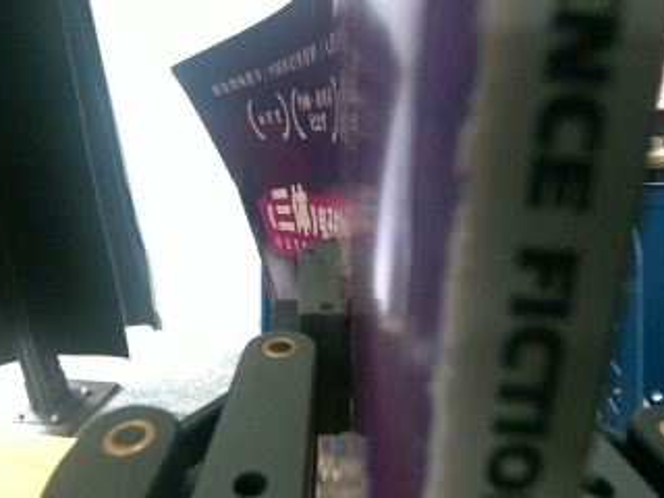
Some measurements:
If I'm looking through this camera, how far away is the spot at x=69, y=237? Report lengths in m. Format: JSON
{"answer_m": 1.34}
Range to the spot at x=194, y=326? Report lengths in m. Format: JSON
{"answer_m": 1.98}
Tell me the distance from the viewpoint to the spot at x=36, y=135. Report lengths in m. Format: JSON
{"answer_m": 1.23}
